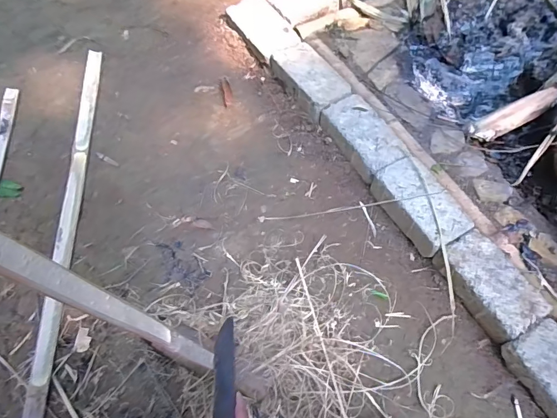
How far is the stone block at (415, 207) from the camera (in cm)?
85.0
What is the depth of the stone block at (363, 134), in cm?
91.5
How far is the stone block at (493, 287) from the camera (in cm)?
78.5
